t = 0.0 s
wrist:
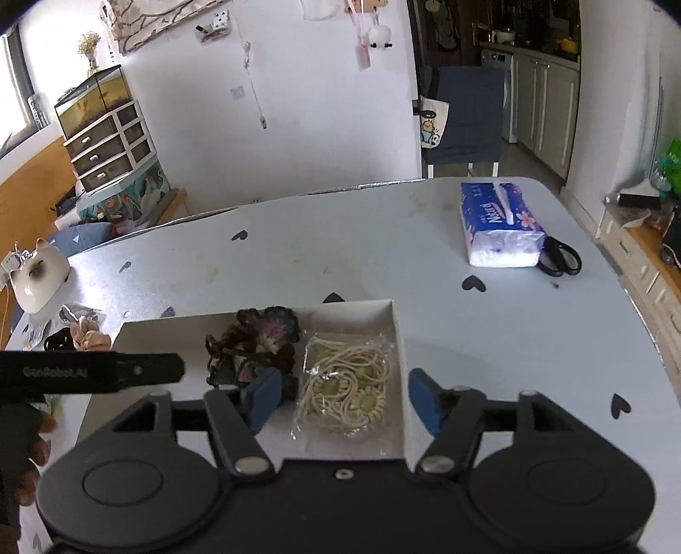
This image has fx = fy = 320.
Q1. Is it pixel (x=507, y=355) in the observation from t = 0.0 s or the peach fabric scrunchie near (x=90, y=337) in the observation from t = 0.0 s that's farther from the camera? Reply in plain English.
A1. Of pixel (x=507, y=355) in the observation from t = 0.0 s and the peach fabric scrunchie near (x=90, y=337) in the observation from t = 0.0 s, the camera is farther from the peach fabric scrunchie near (x=90, y=337) in the observation from t = 0.0 s.

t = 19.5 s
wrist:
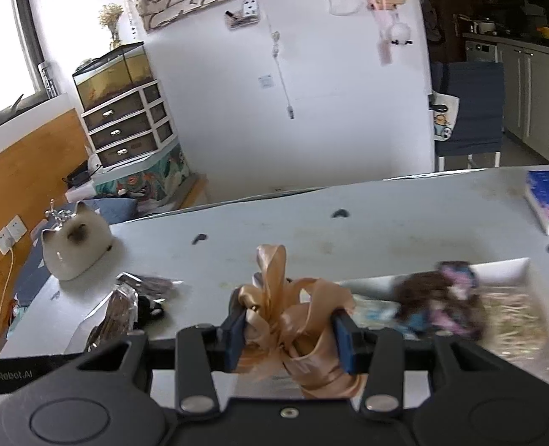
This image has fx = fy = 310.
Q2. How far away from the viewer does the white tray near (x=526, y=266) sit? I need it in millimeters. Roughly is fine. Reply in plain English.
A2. The white tray near (x=526, y=266) is at a depth of 268 millimetres.

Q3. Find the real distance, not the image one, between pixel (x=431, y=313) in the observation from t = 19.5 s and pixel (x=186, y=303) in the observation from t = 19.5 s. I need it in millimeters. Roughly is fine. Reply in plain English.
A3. The distance of pixel (x=431, y=313) in the observation from t = 19.5 s from pixel (x=186, y=303) in the observation from t = 19.5 s is about 332 millimetres.

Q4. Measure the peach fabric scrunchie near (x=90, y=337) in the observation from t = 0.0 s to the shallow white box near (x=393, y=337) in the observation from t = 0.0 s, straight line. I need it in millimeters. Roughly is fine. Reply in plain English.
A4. The shallow white box near (x=393, y=337) in the observation from t = 0.0 s lies at a distance from the peach fabric scrunchie near (x=90, y=337) in the observation from t = 0.0 s of about 404 millimetres.

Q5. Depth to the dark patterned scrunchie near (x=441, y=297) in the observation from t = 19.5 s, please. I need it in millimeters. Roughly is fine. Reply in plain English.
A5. Along the camera's viewing axis, the dark patterned scrunchie near (x=441, y=297) in the observation from t = 19.5 s is 269 millimetres out.

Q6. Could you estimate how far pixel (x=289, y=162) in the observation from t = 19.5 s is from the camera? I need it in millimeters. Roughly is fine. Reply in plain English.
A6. From the look of it, pixel (x=289, y=162) in the observation from t = 19.5 s is 1437 millimetres from the camera.

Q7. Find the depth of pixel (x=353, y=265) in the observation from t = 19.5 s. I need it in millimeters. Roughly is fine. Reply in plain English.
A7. Pixel (x=353, y=265) in the observation from t = 19.5 s has a depth from the camera of 417 millimetres.

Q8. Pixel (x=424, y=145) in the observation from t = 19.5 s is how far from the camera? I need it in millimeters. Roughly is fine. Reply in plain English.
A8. Pixel (x=424, y=145) in the observation from t = 19.5 s appears at a camera distance of 1297 millimetres.

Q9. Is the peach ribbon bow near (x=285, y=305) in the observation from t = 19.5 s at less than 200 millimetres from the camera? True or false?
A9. true

